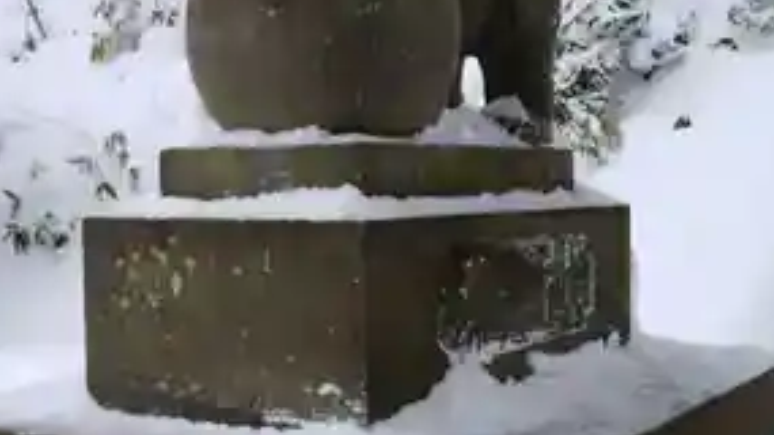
Q: How long is the stone base block seen at (x=340, y=303) physically?
A: 0.81 meters
Q: Report the depth value at the stone base block seen at (x=340, y=303).
A: 2.35 meters
